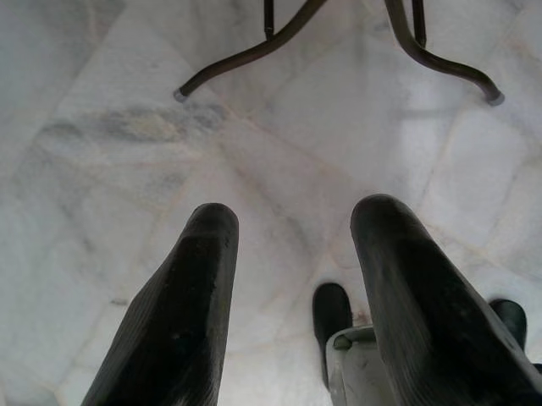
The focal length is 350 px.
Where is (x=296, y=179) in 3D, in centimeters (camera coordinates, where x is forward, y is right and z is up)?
(66.3, 4.5, 4.4)

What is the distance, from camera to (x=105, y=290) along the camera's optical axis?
65.9 cm

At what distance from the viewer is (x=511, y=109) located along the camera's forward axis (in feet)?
2.15

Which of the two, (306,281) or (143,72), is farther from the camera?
(143,72)

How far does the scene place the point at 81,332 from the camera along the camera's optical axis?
0.65 meters

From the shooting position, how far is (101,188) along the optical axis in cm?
68.2

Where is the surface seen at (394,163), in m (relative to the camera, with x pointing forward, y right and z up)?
(0.654, 0.230, 0.074)

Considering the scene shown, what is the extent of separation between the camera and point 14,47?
0.79 meters

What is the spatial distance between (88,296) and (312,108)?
0.56 metres

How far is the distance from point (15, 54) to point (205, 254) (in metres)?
0.98

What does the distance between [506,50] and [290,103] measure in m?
0.43

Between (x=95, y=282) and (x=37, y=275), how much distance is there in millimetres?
117

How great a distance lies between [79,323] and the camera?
25.74 inches

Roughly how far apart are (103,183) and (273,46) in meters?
0.42

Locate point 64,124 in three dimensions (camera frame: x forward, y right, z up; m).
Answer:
(0.708, -0.429, 0.161)

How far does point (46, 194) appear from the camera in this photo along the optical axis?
27.01 inches

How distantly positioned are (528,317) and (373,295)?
0.70 m

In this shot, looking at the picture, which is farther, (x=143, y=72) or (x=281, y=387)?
(x=143, y=72)

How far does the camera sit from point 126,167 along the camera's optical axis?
0.69 m

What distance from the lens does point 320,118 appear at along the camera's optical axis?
2.209ft

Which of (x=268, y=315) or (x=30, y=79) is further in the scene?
(x=30, y=79)
